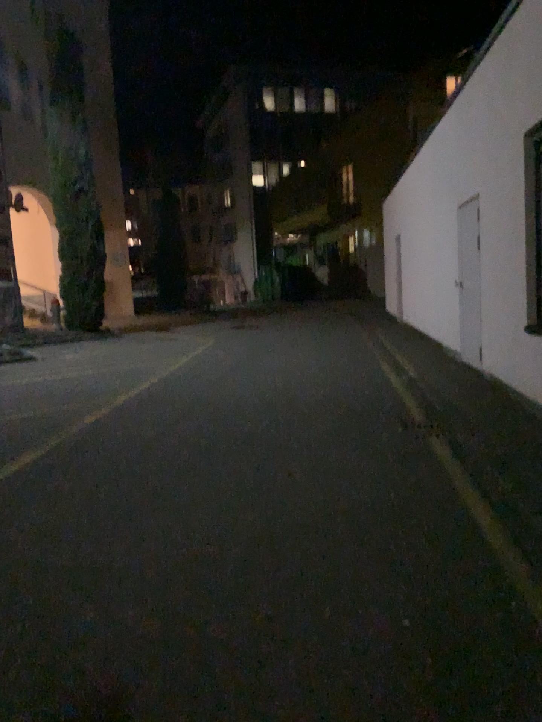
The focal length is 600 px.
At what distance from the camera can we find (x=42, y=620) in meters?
2.50

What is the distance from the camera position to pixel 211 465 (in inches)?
174

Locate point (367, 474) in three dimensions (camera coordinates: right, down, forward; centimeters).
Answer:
(68, 84, 413)

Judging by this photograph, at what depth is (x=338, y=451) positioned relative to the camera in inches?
183

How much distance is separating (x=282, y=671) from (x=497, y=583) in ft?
3.66

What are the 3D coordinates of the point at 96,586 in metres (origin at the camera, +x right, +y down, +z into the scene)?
(-0.80, 1.08, 2.75)

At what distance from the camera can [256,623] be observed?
7.95 feet

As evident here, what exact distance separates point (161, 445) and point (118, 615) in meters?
2.52

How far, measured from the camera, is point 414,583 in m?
2.68

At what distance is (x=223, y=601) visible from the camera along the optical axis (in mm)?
2596

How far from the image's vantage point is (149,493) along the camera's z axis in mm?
3875

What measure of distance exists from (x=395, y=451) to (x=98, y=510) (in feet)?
7.36

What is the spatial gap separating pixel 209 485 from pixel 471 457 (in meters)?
1.94

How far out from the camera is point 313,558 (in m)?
2.95

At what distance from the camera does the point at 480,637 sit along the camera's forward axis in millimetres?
2295

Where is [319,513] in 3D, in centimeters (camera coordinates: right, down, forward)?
(29, 94, 349)

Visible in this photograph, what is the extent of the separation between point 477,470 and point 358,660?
2.23m
